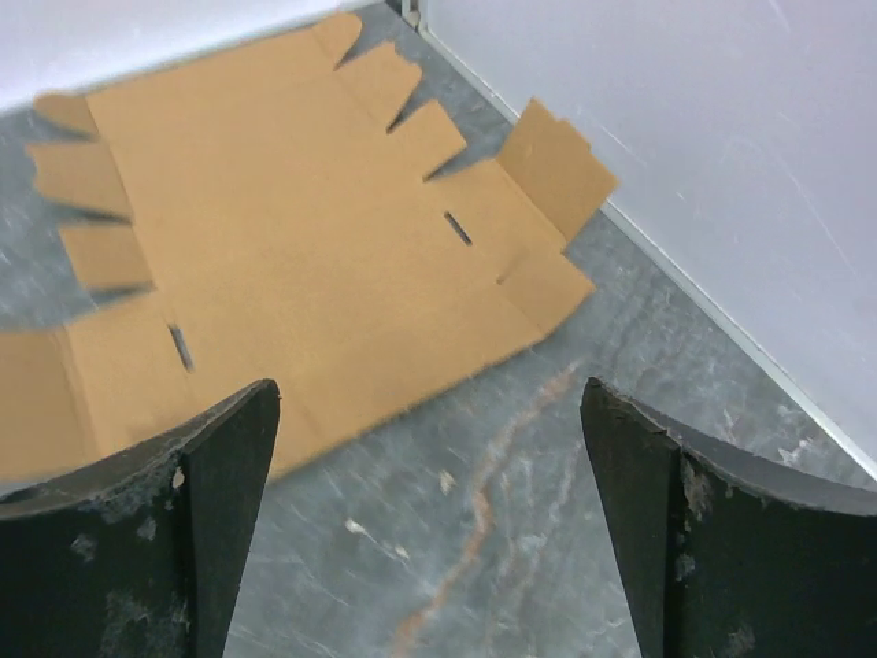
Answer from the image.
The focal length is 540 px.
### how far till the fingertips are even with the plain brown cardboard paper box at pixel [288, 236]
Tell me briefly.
About 17.5 cm, forward only.

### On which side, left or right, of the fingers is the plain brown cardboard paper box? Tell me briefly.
Should be left.

